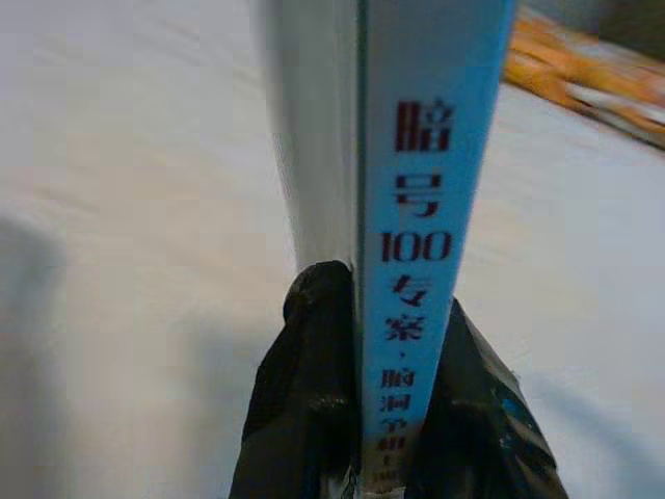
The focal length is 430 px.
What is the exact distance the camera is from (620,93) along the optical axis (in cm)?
85.9

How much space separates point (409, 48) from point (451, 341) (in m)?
0.044

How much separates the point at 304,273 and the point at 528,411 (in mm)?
46

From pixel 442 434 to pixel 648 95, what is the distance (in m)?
1.071

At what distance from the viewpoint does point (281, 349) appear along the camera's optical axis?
69 mm

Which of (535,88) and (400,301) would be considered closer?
(400,301)

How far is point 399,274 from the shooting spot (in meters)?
0.054

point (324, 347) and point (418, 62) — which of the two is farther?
point (324, 347)

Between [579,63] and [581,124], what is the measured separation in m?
0.153

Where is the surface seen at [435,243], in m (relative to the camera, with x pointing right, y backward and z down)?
(0.013, -0.053, -0.001)

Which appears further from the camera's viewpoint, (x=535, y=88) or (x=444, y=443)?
(x=535, y=88)

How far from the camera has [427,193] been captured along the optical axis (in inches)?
1.99

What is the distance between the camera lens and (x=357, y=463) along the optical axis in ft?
0.223

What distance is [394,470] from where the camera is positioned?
0.069 meters

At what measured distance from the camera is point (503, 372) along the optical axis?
0.066m

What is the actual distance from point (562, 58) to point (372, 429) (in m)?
1.038

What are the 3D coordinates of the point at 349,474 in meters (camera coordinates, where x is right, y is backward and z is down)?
(0.002, -0.066, 0.035)

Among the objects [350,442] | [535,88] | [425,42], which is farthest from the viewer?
[535,88]

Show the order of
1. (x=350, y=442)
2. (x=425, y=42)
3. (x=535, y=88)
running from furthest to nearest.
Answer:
(x=535, y=88) → (x=350, y=442) → (x=425, y=42)

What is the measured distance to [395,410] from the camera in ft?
0.204

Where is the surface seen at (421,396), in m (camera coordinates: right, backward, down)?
(0.012, -0.062, 0.021)

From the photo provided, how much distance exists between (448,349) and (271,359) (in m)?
0.028

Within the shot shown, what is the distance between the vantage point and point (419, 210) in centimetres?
5.1
